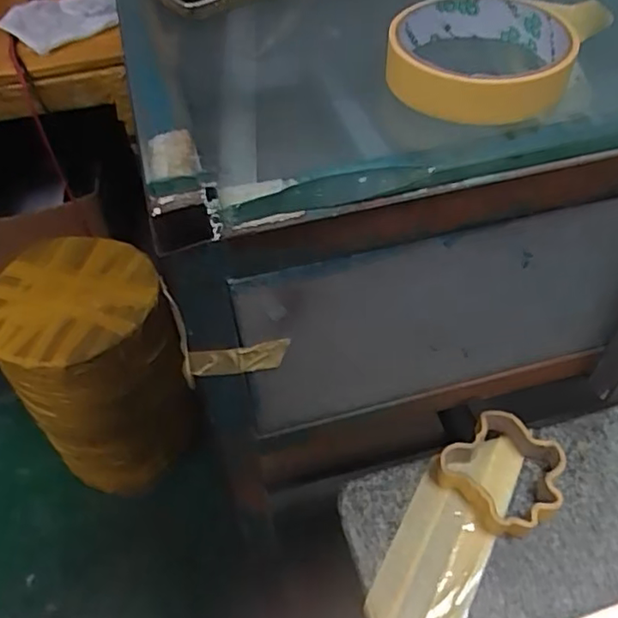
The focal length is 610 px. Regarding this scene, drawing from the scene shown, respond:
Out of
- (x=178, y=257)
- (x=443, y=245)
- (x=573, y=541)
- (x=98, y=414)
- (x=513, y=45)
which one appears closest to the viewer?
(x=178, y=257)

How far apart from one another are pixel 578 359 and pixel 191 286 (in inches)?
10.39

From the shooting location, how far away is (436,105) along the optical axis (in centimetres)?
27.8

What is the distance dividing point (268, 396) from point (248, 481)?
9.8cm

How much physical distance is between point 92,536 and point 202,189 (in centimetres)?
84.7

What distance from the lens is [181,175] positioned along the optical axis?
9.91 inches

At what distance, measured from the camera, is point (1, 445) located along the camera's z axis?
3.290 feet

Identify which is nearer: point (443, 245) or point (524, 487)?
point (443, 245)

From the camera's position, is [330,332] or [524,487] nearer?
[330,332]

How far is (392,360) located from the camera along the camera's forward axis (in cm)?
34.4

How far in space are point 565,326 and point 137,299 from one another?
54.4cm

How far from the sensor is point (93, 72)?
70.4 cm

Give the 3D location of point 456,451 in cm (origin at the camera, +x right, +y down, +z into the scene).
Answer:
(9.9, 9.6, 41.6)

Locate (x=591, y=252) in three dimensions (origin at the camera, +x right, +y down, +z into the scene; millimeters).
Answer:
(147, -29, 320)

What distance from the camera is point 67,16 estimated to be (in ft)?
2.48

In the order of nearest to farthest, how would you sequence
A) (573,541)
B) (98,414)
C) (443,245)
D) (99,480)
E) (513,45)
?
1. (443,245)
2. (513,45)
3. (573,541)
4. (98,414)
5. (99,480)

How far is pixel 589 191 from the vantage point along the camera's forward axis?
0.915 ft

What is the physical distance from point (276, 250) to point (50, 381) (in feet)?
1.83

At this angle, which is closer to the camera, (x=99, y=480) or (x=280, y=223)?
(x=280, y=223)

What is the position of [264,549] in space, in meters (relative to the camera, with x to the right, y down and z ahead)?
(-0.065, 0.355, 0.909)

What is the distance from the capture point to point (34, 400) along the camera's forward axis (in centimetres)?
76.5

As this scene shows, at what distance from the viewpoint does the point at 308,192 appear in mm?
248

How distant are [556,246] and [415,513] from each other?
0.20 metres
